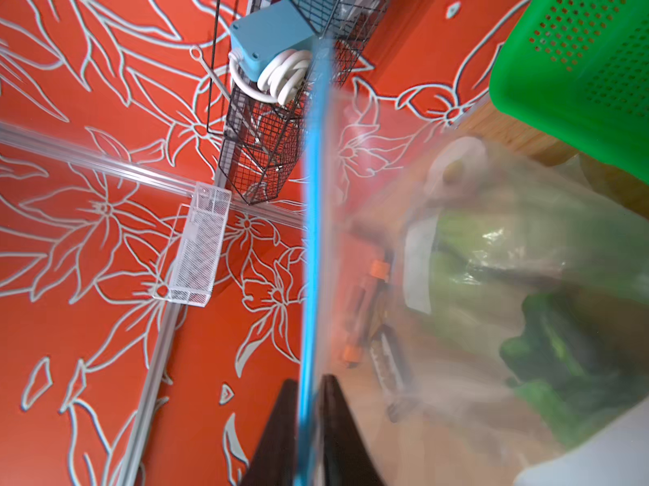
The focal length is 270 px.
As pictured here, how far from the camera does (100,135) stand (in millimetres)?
629

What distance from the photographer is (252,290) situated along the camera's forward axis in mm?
777

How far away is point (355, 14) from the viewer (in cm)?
26.9

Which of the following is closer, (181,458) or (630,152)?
(630,152)

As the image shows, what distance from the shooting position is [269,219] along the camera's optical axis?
2.880 feet

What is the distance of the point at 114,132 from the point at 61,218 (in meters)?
0.237

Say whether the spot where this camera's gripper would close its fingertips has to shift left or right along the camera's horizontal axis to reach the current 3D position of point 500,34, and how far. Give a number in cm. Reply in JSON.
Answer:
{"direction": "right", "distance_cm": 26.8}

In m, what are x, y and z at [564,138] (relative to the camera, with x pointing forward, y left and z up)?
(0.257, -0.217, 0.089)

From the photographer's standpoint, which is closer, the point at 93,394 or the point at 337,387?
the point at 337,387

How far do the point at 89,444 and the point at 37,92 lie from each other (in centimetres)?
68.3

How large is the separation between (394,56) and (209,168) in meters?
0.503

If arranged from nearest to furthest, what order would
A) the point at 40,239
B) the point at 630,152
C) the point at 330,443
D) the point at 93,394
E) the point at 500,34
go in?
the point at 330,443
the point at 630,152
the point at 500,34
the point at 93,394
the point at 40,239

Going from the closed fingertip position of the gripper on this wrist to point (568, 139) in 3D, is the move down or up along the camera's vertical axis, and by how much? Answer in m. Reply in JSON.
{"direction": "up", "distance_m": 0.135}

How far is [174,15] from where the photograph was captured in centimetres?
40.6

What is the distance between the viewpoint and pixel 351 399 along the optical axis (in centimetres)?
32.1

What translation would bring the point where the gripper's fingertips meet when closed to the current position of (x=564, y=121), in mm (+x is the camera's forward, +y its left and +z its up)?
(173, -232, 157)

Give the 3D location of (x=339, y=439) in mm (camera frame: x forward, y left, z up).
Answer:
(68, -4, -45)

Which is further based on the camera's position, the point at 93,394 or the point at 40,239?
the point at 40,239

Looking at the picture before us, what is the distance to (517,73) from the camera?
1.114 feet

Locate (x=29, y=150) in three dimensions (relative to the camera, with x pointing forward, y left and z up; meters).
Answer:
(0.645, 0.748, 0.217)

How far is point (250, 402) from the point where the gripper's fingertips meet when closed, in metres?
0.689

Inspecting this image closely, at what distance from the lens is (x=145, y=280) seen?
66.2 centimetres

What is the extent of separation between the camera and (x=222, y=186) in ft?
2.375

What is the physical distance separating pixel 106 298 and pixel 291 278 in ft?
1.539

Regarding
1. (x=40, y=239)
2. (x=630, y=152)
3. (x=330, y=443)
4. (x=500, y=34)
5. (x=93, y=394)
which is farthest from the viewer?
(x=40, y=239)

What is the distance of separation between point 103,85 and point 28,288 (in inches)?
17.31

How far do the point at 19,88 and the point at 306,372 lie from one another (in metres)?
0.841
